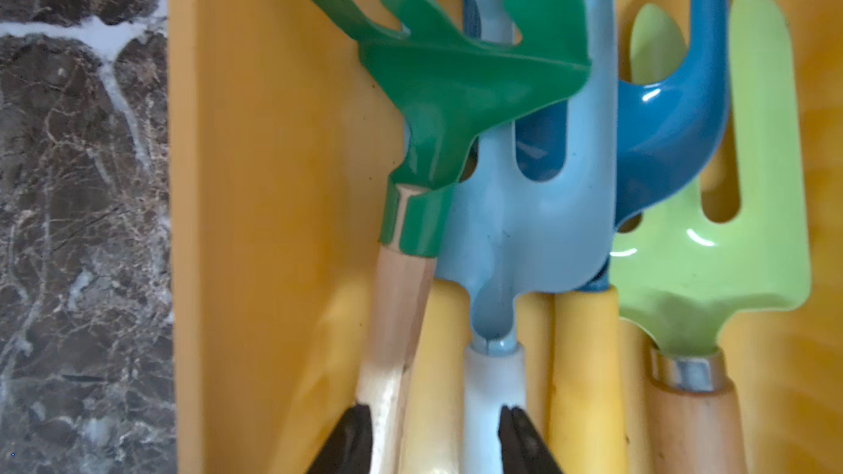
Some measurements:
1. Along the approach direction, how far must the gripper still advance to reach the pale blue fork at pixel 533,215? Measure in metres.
0.037 metres
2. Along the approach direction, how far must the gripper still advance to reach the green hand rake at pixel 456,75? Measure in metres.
0.047 metres
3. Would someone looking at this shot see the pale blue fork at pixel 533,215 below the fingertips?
no
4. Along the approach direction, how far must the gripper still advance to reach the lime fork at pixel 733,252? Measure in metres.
0.037 metres
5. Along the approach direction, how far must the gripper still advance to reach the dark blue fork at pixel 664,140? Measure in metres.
0.044 metres
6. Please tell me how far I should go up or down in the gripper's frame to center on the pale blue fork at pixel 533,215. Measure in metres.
up by 0.033 metres
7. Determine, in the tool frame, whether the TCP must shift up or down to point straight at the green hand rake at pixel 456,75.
up
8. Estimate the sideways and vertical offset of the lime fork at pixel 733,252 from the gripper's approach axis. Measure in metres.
right by 0.087 metres and up by 0.021 metres
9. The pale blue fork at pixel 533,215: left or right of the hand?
right
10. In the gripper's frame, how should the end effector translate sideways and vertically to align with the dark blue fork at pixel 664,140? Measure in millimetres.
right by 62 millimetres and up by 51 millimetres
